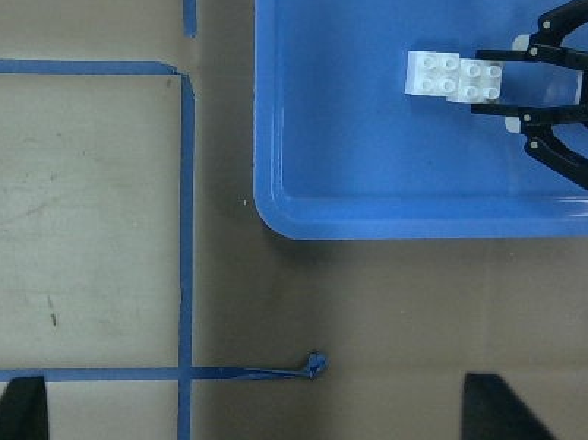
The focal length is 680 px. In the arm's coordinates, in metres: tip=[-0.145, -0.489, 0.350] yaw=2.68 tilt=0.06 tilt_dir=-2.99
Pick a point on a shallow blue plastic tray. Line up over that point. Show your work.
Shallow blue plastic tray: at (348, 3)
Spot straight below the gripper: (200, 178)
Error right in the picture ≈ 0.112 m
Error up in the picture ≈ 0.129 m
Picture right, in the arm's axes = (cos(yaw), sin(yaw)) = (cos(2.68), sin(2.68)) = (-0.895, 0.445)
Picture up, in the arm's axes = (-sin(yaw), cos(yaw)) = (-0.445, -0.895)
Move = error right × picture right + error up × picture up = 0.112 × (-0.895, 0.445) + 0.129 × (-0.445, -0.895) = (-0.158, -0.066) m
Target = tip + move = (-0.145, -0.489) + (-0.158, -0.066) = (-0.303, -0.555) m
Distance to move = √((-0.158)² + (-0.066)²) = 0.171 m
Lined up before moving (within 0.02 m)? 0.171 ≥ 0.02, so no
